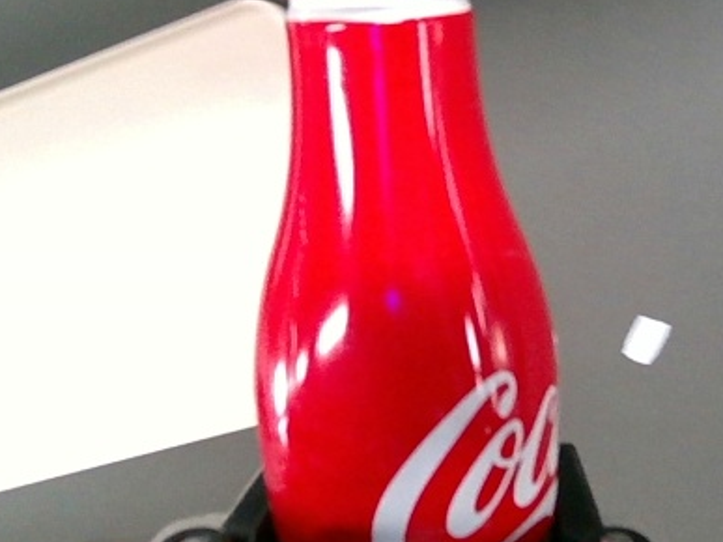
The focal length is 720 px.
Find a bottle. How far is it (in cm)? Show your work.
Location: (406, 370)
Edges: (271, 259), (533, 259)
Span in pixels = 533 - 271 = 262 px
Physical span: about 3.9 cm
Depth = focal length * physical span / span in pixels = 720 * 3.9 / 262 = 10.7 cm
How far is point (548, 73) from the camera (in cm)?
43.6
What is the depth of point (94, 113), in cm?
48.2
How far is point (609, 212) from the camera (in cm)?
44.5
